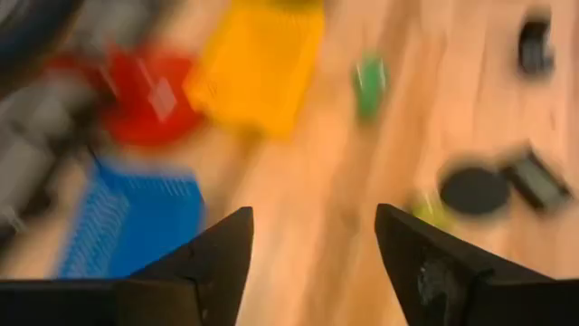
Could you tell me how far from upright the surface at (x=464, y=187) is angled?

90°.

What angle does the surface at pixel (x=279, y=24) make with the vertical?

18°.

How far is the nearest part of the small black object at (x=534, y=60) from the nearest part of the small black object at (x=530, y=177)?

9.8 centimetres.

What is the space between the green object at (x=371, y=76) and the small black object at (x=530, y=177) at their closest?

13.6 centimetres.

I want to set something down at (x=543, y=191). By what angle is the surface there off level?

0°.

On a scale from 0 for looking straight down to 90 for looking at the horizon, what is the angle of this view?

21°.

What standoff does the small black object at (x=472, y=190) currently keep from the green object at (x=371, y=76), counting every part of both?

9.9 centimetres.

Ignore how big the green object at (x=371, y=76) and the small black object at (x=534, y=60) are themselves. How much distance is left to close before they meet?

14.4 centimetres.

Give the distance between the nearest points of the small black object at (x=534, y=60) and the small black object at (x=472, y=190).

12.6 centimetres.

